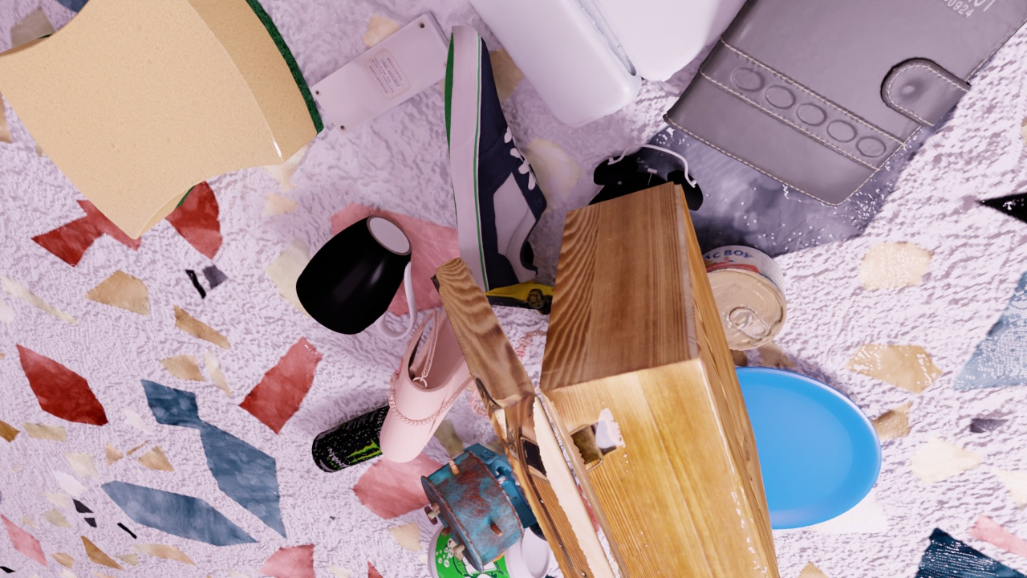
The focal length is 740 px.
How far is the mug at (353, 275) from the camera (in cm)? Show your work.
Edges: (395, 223), (319, 323)
True size ≈ 12.1 cm
Size in pixels = √((395 - 319)² + (323 - 223)²) = 126 px
Depth = focal length · true size / size in pixels = 740 · 12.1 / 126 = 71.1 cm
